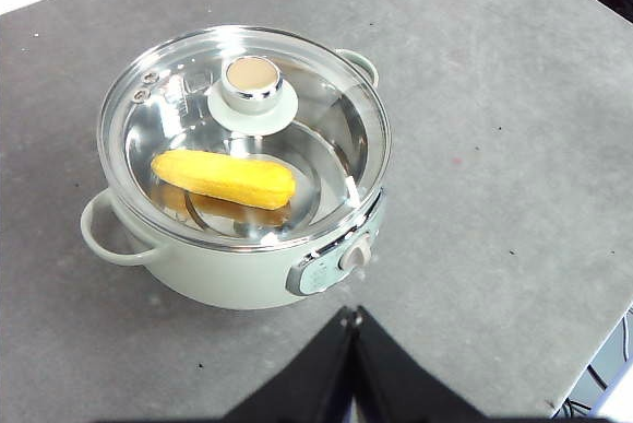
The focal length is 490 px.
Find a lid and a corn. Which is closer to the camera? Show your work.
Lid: at (252, 93), depth: about 36.7 cm
Corn: at (262, 184), depth: about 44.9 cm
Compare the depths: 36.7 < 44.9
Closer: lid
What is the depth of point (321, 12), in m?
0.72
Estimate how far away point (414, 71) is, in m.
0.68
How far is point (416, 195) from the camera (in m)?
0.58
